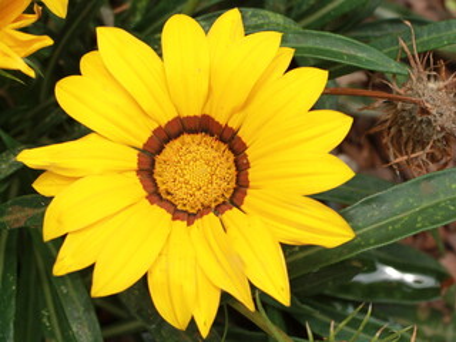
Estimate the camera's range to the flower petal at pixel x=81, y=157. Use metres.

0.285 m

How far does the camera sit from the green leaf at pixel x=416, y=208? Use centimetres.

32.3 cm

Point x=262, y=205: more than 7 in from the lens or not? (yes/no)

yes

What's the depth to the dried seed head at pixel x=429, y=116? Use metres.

0.319 m

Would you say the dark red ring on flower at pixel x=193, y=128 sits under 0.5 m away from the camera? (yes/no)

yes

